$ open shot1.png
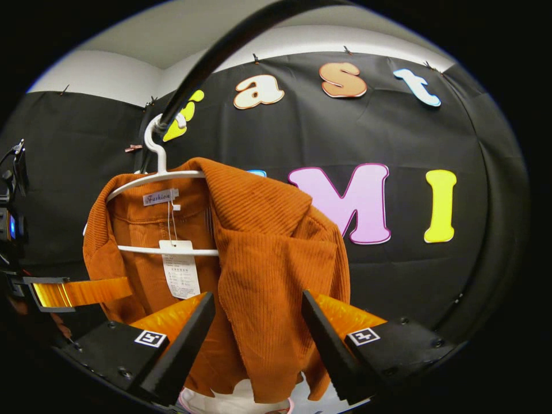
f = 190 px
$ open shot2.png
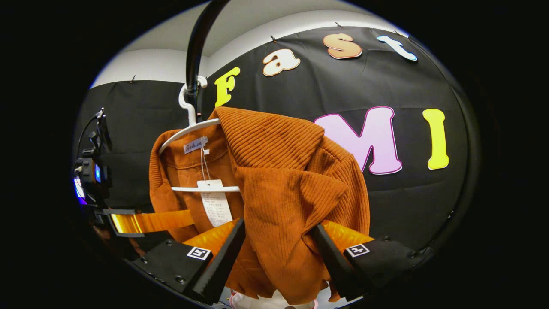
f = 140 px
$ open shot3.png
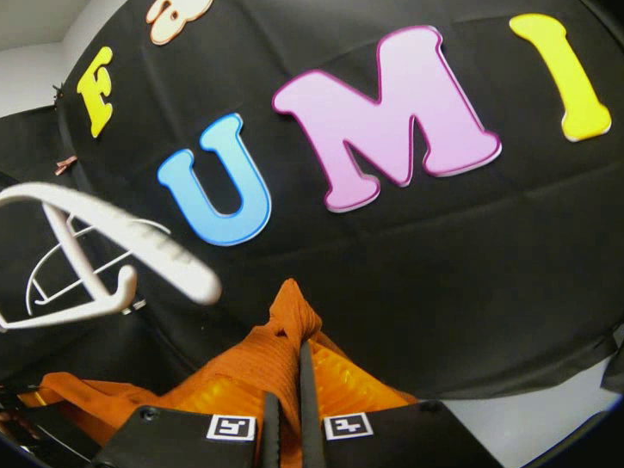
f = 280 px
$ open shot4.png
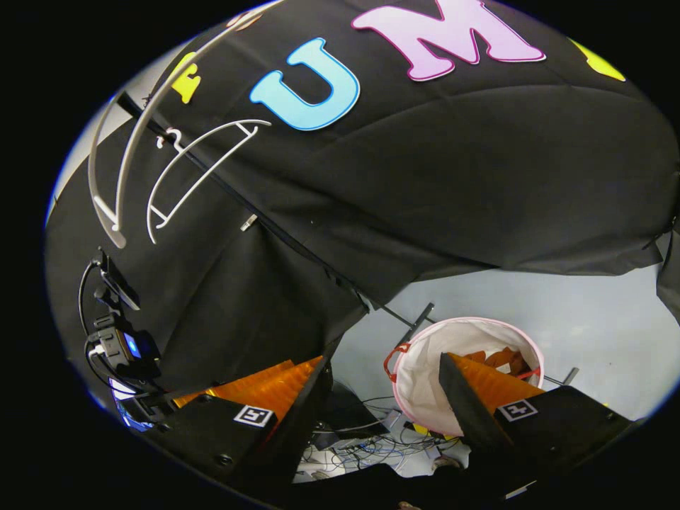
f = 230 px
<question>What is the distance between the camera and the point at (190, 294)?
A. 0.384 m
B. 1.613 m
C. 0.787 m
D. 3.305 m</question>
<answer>C. 0.787 m</answer>
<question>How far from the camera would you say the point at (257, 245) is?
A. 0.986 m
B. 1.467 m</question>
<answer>A. 0.986 m</answer>
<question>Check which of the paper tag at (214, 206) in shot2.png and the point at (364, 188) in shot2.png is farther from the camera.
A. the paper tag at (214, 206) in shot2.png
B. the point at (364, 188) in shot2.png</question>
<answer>A. the paper tag at (214, 206) in shot2.png</answer>
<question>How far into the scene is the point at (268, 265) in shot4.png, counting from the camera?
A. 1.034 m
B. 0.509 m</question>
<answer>A. 1.034 m</answer>
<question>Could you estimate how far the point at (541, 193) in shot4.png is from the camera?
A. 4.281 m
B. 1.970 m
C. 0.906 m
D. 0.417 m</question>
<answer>D. 0.417 m</answer>
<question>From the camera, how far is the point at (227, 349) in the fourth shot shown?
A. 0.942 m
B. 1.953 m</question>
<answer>A. 0.942 m</answer>
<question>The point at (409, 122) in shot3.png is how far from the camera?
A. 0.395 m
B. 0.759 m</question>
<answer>A. 0.395 m</answer>
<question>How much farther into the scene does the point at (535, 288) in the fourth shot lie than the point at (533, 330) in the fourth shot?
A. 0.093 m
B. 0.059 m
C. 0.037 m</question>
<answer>A. 0.093 m</answer>
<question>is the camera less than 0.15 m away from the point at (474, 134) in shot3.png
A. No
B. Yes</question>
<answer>A. No</answer>
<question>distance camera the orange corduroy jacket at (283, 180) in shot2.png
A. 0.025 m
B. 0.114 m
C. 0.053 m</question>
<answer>B. 0.114 m</answer>
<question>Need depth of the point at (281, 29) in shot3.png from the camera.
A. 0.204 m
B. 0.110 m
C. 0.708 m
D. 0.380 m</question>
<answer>D. 0.380 m</answer>
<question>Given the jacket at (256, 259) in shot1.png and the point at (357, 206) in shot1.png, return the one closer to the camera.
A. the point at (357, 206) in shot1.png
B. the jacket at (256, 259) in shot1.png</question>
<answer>B. the jacket at (256, 259) in shot1.png</answer>
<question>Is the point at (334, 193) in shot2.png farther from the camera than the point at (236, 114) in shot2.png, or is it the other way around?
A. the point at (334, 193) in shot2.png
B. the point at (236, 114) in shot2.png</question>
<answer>B. the point at (236, 114) in shot2.png</answer>
